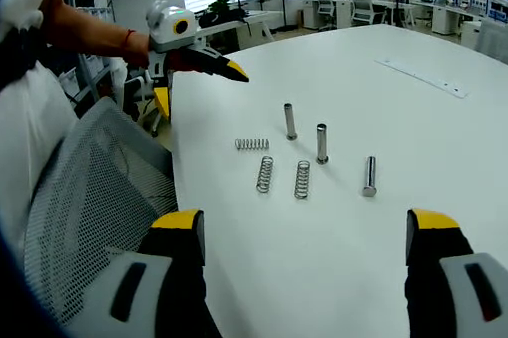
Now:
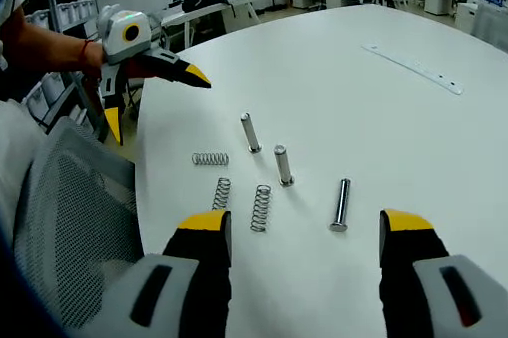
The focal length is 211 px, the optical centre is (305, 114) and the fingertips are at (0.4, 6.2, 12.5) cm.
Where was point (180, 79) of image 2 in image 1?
[220, 73]
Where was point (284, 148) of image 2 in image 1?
[325, 127]
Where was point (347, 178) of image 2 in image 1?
[372, 156]
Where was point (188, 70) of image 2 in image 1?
[229, 65]
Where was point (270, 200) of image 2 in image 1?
[309, 174]
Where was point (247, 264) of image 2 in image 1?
[291, 225]
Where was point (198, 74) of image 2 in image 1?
[238, 69]
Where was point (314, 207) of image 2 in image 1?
[346, 180]
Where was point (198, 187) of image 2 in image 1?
[241, 167]
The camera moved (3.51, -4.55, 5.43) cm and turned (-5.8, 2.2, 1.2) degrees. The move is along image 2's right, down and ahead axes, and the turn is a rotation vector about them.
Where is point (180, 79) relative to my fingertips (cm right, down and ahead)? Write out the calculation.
In image 1: (220, 73)
Lens distortion: too large to triangulate
Depth by eye ≈ 26.8 cm
Right of the camera ≈ -18.4 cm
Down from the camera ≈ -5.2 cm
From the fingertips = (right, down, depth) - fingertips = (-18.4, -5.2, 26.8) - (0.4, 6.2, 12.5) = (-18.8, -11.4, 14.3) cm
Would closing now pinch that exact spot? no
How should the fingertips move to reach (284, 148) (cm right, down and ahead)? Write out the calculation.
In image 1: (325, 127)
Lens distortion: small
Corrected for the turn = (325, 127) rotated by (5.8, -2.2, -1.2) degrees = (317, 105)
Parallax in y = 105 - 148 = -43 px
Pixels from centre = 105 - 114 = -9 px
Depth = (focal length · move down - pixels from centre · move ahead) / parallax = (211 · (-4.55) - (-9) · 5.43) / (-43) = (-960.05 - (-48.87)) / (-43) = -911.18 / (-43) = 21.2 cm
Right of the camera = (x - centre x) · depth / focal length = (284 - 305) · 21.2 / 211 = -2.1 cm
Down from the camera = (y - centre y) · depth / focal length = (148 - 114) · 21.2 / 211 = 3.4 cm
From the fingertips = (right, down, depth) - fingertips = (-2.1, 3.4, 21.2) - (0.4, 6.2, 12.5) = (-2.5, -2.8, 8.7) cm
Would closing now pinch that exact spot? no
